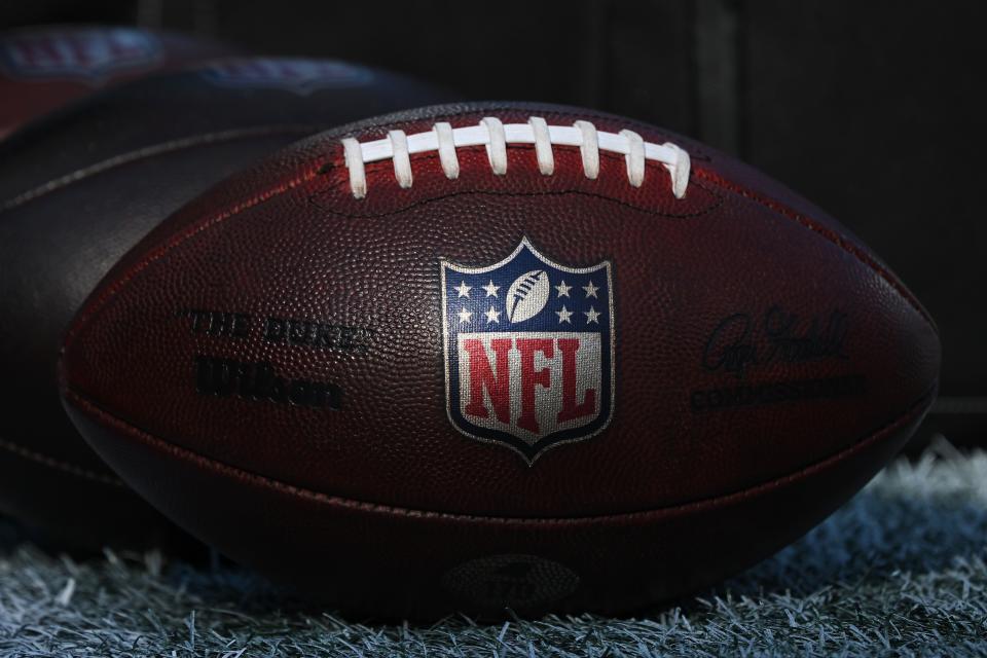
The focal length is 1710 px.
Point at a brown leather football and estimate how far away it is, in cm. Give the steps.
Position in the image: (499, 362)
Opposite edges: (61, 368), (937, 362)
Span in pixels = sqrt((937 - 61)^2 + (368 - 362)^2) = 876 px
Real span ≈ 27.6 cm
Distance from the camera = focal length * real span / span in pixels = 1710 * 27.6 / 876 = 53.9 cm
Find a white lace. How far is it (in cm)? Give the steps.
Position in the image: (515, 135)
Opposite edges: (342, 147), (688, 156)
Span in pixels = sqrt((688 - 342)^2 + (156 - 147)^2) = 346 px
Real span ≈ 11.2 cm
Distance from the camera = focal length * real span / span in pixels = 1710 * 11.2 / 346 = 55.4 cm
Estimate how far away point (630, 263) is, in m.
0.54
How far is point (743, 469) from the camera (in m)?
0.54
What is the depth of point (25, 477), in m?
0.64
